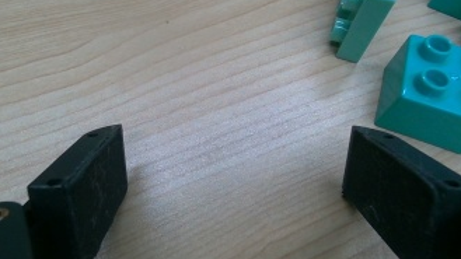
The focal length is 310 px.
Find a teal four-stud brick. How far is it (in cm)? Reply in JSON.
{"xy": [444, 91], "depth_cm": 9.8}
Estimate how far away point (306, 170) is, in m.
0.107
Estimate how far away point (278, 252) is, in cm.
9.4
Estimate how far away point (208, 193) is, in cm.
10.3
